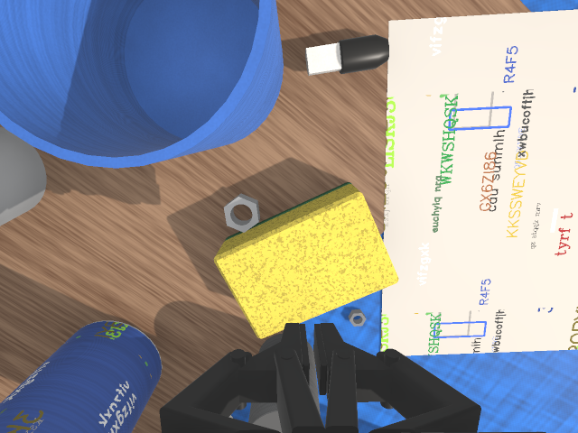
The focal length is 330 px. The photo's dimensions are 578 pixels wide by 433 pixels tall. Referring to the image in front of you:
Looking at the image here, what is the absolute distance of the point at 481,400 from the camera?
0.787 feet

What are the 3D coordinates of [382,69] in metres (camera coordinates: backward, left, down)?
(-0.182, -0.052, -0.082)

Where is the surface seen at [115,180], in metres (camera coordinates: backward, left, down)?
(-0.200, 0.105, -0.022)

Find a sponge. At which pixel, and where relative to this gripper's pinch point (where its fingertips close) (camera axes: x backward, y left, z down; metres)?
[306,261], offset (-0.049, -0.002, -0.022)

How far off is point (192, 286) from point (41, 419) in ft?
0.31

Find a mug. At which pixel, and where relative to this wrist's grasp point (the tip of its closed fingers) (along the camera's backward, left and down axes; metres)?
[136, 76], offset (-0.055, 0.091, -0.123)

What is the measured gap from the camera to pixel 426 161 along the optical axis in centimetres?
19.5

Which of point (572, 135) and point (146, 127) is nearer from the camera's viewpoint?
point (146, 127)

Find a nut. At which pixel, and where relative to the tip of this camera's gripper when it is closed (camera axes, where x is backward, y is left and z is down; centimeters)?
(237, 222), offset (-7.4, 3.9, -4.2)

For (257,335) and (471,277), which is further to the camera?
(471,277)

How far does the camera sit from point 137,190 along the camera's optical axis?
0.20 m

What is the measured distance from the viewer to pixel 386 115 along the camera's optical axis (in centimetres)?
18.8

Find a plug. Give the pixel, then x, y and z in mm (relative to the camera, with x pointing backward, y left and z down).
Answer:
(348,55), at (-166, -30, -81)

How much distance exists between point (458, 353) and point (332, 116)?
182 millimetres

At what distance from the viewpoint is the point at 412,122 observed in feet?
0.62

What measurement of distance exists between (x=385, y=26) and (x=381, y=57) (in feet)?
0.08

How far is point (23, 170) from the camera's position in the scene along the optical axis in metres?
0.18

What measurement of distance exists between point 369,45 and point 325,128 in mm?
47

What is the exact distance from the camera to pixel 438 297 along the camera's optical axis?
218 mm

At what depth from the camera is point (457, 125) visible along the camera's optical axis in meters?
0.19

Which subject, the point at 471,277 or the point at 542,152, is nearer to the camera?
the point at 542,152
